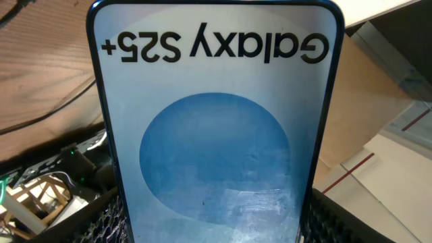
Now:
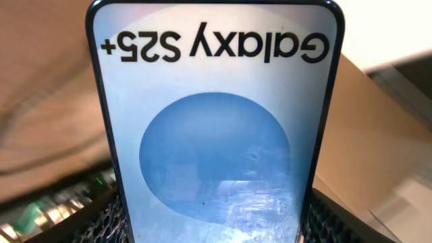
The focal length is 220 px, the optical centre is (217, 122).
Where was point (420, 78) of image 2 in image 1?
[394, 34]
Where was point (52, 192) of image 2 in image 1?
[22, 170]
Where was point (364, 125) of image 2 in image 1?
[341, 84]
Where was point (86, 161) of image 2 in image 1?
[55, 133]
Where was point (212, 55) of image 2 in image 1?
moved
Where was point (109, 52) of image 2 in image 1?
moved
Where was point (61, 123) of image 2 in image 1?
[10, 89]
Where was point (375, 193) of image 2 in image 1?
[348, 148]
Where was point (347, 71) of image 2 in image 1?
hidden
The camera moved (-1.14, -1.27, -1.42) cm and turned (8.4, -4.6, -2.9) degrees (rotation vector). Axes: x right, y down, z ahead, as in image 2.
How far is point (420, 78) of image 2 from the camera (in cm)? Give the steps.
In image 1: (394, 34)
Lens distortion: small
Without the rotation = (394, 34) rotated by (-8.4, 4.6, 2.9) degrees = (420, 74)
Disparity in y = 74 − 78 = -4 px, too small to triangulate
Depth ≈ 75.2 cm
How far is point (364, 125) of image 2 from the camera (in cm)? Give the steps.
In image 1: (341, 84)
Lens distortion: small
Without the rotation = (341, 84) rotated by (-8.4, 4.6, 2.9) degrees = (365, 123)
Disparity in y = 123 − 125 = -2 px, too small to triangulate
Depth ≈ 84.4 cm
